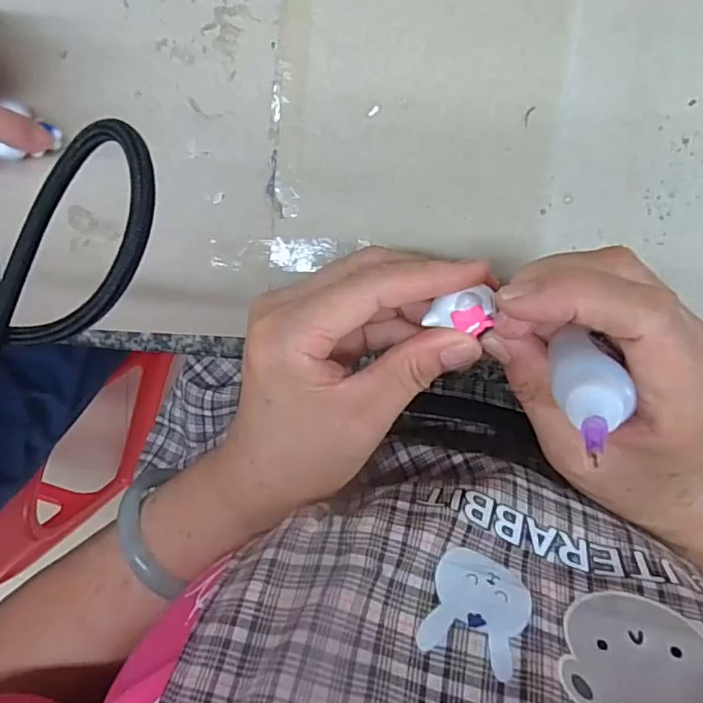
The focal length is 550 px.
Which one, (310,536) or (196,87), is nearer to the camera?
(310,536)

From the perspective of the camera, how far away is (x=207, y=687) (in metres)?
0.174

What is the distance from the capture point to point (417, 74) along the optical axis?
9.75 inches

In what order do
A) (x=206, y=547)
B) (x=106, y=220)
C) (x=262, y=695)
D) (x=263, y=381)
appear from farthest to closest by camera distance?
(x=106, y=220)
(x=206, y=547)
(x=263, y=381)
(x=262, y=695)

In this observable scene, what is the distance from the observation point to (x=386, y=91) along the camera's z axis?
0.250 meters

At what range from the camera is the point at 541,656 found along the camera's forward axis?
0.604 feet

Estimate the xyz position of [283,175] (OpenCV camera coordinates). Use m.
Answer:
(-0.034, -0.087, 0.259)

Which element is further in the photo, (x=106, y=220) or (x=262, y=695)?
(x=106, y=220)

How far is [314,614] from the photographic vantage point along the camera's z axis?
181 millimetres

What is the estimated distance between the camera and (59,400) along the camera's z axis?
1.628 feet

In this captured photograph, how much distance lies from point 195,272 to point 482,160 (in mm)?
152

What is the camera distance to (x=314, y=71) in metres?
0.248

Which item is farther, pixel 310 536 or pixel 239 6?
pixel 239 6

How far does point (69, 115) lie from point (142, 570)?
0.218 meters

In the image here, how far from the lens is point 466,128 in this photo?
252 millimetres

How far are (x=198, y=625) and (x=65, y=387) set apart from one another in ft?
1.232

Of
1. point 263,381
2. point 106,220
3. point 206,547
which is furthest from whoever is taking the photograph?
point 106,220

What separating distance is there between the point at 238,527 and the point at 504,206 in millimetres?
186

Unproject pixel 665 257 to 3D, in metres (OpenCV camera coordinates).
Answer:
(0.150, -0.047, 0.270)

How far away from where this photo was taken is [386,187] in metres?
0.259

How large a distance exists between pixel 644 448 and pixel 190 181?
22.4 cm

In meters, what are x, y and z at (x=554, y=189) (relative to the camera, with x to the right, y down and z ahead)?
(0.093, -0.077, 0.254)

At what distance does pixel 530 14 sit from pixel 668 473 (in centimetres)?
20.0
